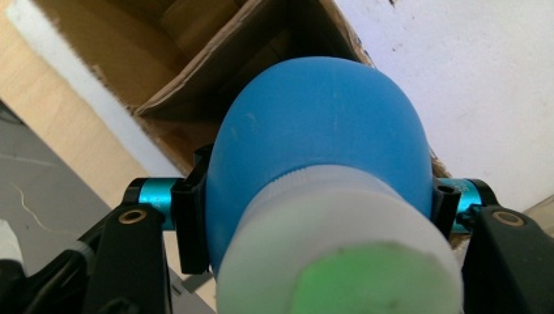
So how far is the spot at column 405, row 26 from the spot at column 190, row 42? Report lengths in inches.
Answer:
8.1 inches
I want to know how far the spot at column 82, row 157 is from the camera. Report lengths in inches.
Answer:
13.0 inches
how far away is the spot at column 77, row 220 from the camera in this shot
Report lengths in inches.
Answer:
42.8 inches
